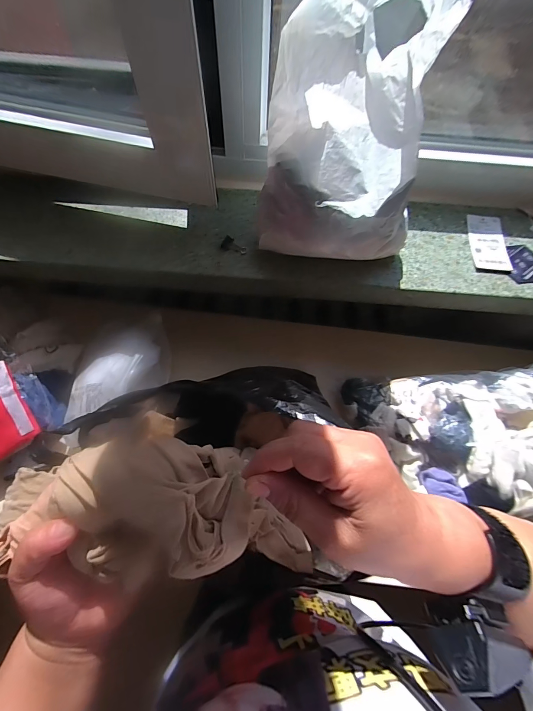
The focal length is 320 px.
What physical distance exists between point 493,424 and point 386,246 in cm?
28.4

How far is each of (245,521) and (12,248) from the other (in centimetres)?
49.1

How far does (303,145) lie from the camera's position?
35.2cm

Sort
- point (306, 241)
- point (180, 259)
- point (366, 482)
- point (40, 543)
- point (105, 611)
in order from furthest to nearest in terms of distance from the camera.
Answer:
point (180, 259)
point (306, 241)
point (105, 611)
point (40, 543)
point (366, 482)

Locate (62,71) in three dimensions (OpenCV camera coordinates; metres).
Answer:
(-0.285, -0.395, 0.446)

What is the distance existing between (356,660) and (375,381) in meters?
0.357

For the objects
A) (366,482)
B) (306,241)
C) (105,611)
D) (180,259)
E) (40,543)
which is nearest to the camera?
(366,482)

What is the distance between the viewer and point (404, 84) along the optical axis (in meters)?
0.291

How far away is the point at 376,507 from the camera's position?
6.67 inches

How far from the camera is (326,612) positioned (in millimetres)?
319

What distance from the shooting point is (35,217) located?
18.46 inches

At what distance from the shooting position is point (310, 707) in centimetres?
18.9

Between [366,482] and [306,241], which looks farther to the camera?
[306,241]

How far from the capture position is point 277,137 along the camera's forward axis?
1.226 ft

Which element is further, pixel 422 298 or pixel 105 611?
pixel 422 298

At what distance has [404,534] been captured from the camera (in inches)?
6.88

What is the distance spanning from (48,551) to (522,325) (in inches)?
28.18

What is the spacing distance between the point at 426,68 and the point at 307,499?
0.410 meters

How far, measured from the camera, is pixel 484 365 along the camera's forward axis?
0.586m

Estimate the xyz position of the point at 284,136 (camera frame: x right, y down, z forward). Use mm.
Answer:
(21, -252, 369)

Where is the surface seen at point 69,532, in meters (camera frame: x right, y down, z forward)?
(-0.124, 0.111, 0.201)

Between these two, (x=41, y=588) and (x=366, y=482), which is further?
(x=41, y=588)

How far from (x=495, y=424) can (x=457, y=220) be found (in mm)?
313
